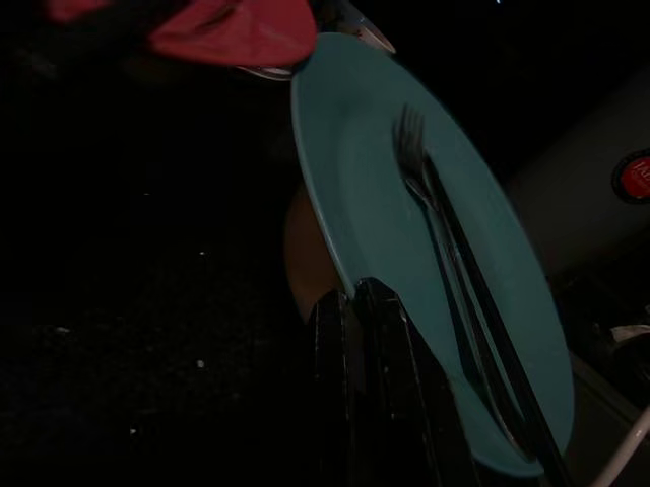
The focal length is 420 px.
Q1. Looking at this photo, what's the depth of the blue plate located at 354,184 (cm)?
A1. 17.9 cm

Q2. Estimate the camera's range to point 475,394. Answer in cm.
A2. 15.3 cm

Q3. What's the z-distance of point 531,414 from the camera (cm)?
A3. 14.8 cm

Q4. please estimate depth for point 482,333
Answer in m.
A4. 0.177 m

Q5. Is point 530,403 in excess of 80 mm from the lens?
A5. Yep

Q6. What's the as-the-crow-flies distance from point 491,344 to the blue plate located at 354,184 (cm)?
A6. 8.9 cm

